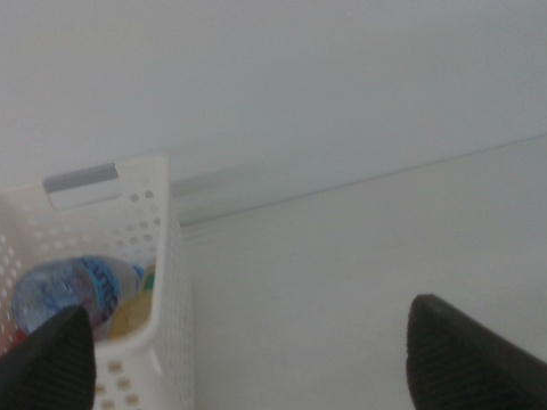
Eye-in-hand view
Q1. If I'm looking through this camera, how far away is the bottle at x=94, y=283?
A1. 436 millimeters.

Q2. so is the bottle at x=94, y=283 left of the tool tip or what
A2. Yes.

